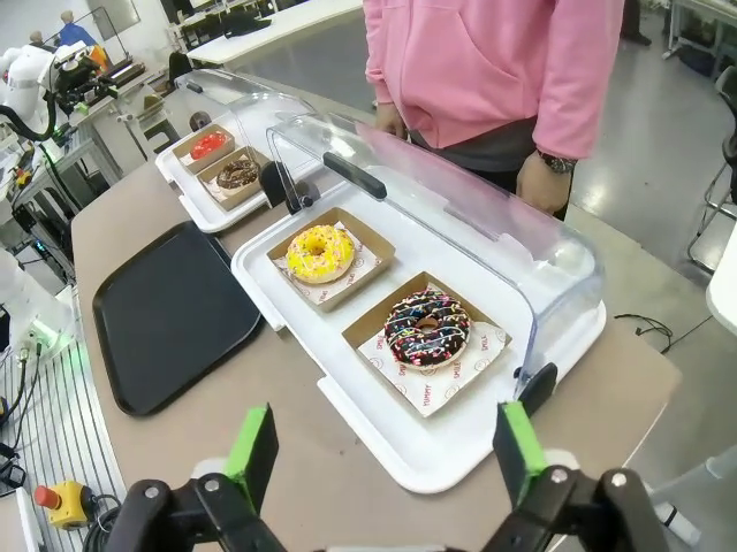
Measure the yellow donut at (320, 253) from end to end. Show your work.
Actual size ≈ 9.2 cm
Edges: (287, 254), (354, 254)
Apparent size = 354 − 287 = 67 px
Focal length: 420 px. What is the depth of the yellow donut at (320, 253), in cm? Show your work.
Distance = focal length × actual size / apparent size = 420 × 9.2 / 67 = 57.7 cm
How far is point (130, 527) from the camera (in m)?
0.069
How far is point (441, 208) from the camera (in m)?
0.350
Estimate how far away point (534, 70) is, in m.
0.520
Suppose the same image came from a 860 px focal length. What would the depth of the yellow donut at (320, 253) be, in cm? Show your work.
Distance = focal length × actual size / apparent size = 860 × 9.2 / 67 = 118.1 cm
